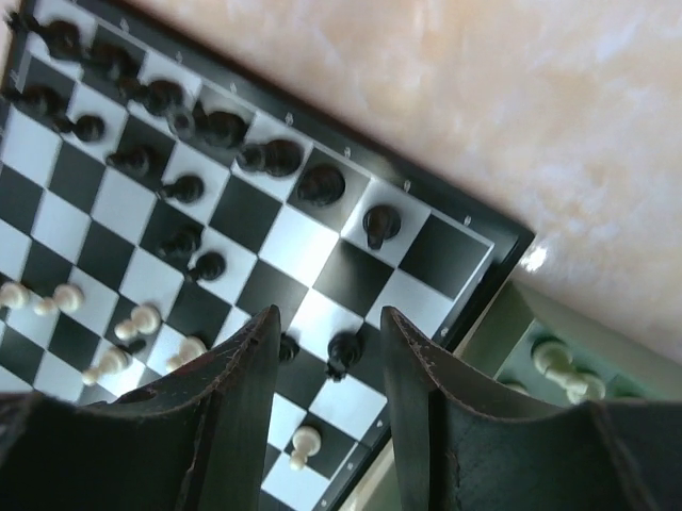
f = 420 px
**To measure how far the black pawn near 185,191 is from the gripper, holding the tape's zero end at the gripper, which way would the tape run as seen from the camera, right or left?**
left

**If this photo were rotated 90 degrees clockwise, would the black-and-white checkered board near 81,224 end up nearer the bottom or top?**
top

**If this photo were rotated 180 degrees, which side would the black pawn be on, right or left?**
right

